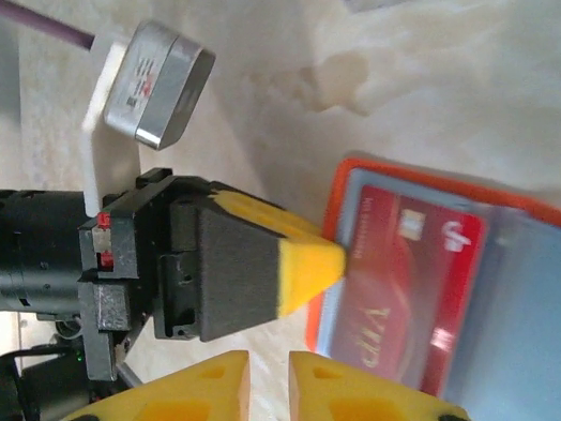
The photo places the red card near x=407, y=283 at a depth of 0.164 meters.
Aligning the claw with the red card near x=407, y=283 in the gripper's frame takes 0.054 meters right and 0.024 meters down.
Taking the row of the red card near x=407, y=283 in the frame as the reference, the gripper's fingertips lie below it.
